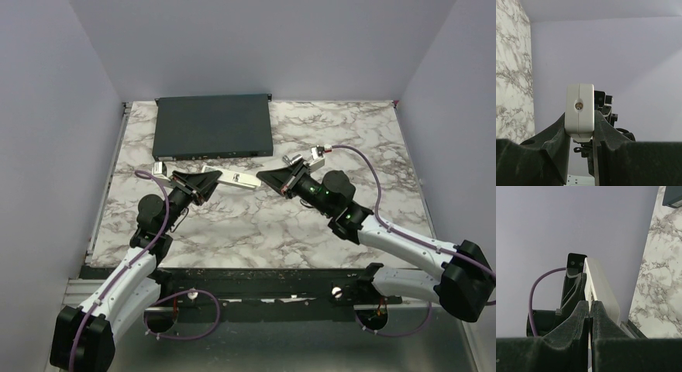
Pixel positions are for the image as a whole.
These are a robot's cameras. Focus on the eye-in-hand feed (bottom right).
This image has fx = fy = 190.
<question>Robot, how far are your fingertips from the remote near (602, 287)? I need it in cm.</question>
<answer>~4.5 cm</answer>
